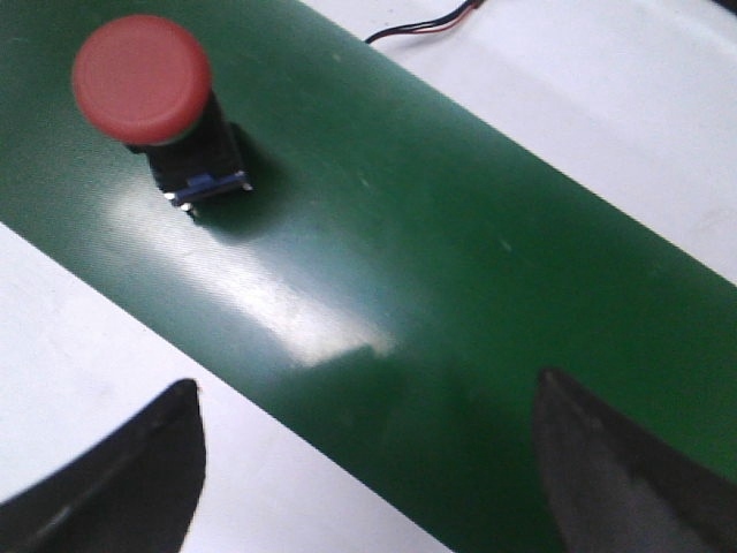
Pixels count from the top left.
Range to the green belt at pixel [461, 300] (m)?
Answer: 0.227 m
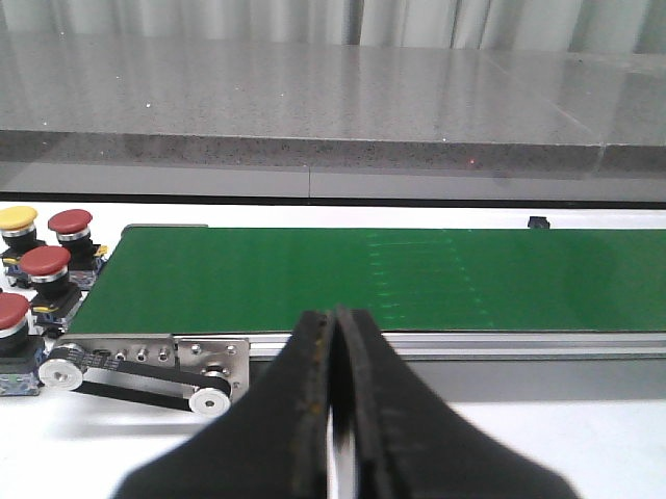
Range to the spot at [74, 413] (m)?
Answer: 0.381 m
